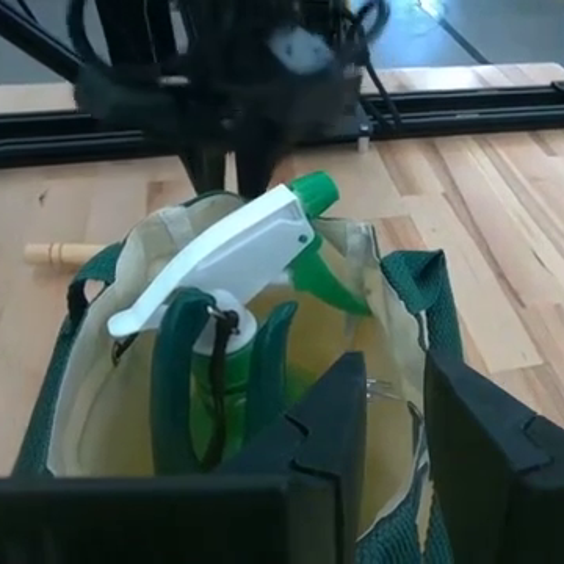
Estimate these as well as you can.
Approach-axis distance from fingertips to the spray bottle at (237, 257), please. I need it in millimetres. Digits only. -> 77
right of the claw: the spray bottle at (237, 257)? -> No.
